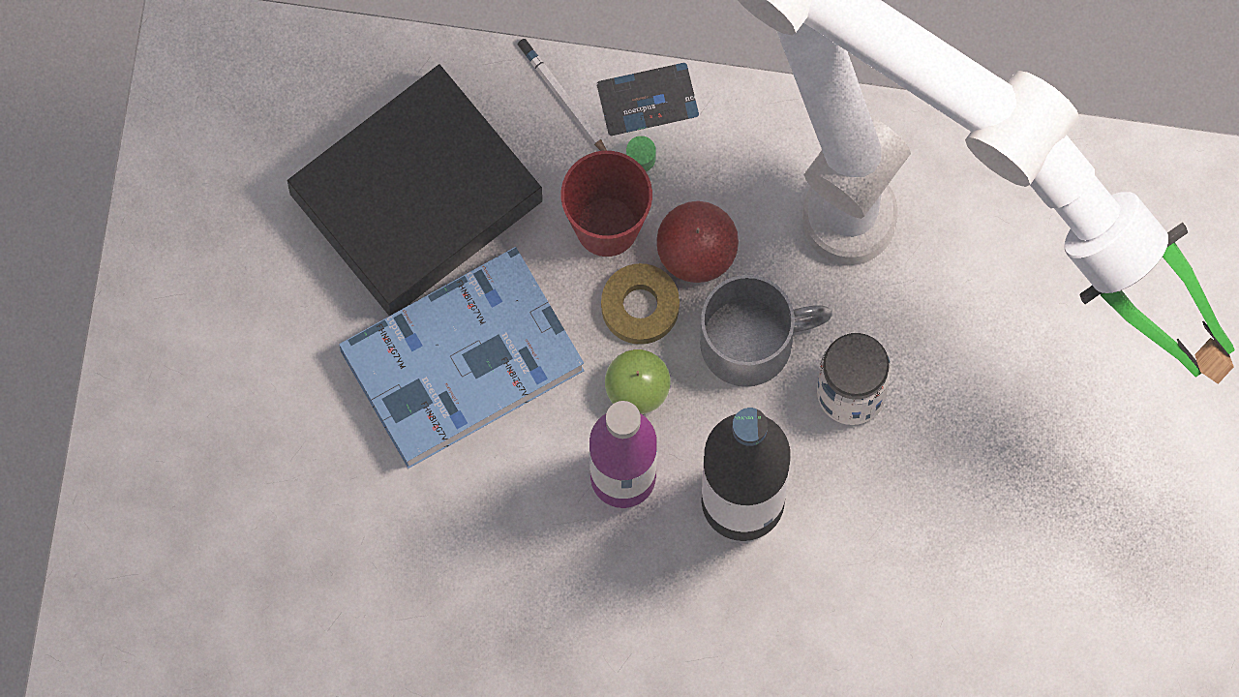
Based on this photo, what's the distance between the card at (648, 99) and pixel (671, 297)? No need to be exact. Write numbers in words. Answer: Twenty centimetres
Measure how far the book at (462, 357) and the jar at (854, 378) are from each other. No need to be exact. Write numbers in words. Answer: Thirty-six centimetres
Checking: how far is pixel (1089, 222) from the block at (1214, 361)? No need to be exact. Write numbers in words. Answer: Eighteen centimetres
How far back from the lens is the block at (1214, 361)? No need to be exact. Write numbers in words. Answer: Four hundred eighty-eight centimetres
